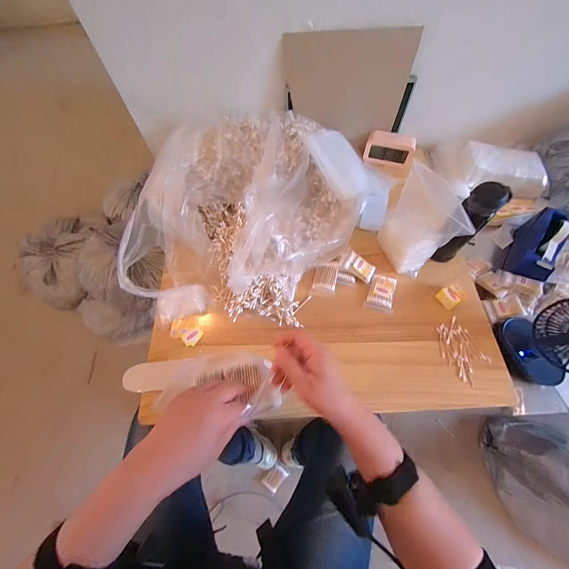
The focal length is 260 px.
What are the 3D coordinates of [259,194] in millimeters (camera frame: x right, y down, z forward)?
(-50, -183, 533)

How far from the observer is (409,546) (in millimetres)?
302

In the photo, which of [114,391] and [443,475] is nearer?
[443,475]

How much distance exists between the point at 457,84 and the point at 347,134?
63.90 inches

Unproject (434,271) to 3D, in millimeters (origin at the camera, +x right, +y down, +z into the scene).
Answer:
(375, -33, 657)

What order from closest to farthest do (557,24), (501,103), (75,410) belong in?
(75,410), (557,24), (501,103)

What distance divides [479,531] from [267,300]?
41.08 inches

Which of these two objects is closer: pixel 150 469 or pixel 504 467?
pixel 150 469

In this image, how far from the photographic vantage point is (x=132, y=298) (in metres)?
0.961

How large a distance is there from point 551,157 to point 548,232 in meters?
0.282

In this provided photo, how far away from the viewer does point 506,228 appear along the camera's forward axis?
74.7cm

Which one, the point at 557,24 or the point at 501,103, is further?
the point at 501,103

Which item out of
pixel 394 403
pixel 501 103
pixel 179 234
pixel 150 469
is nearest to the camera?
pixel 150 469

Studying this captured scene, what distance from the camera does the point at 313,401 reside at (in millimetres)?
307

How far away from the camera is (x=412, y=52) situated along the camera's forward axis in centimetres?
61.1

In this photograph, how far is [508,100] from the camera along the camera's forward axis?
1.575 meters

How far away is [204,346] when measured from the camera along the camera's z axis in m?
0.617

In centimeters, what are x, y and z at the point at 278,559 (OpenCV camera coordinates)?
(-0.9, 45.4, 43.4)

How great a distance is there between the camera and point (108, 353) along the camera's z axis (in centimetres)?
110.0

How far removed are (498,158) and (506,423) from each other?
2.858ft

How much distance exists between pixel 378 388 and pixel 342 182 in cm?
46.7

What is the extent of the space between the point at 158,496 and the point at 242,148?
692mm

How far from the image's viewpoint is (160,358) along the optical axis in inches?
23.57
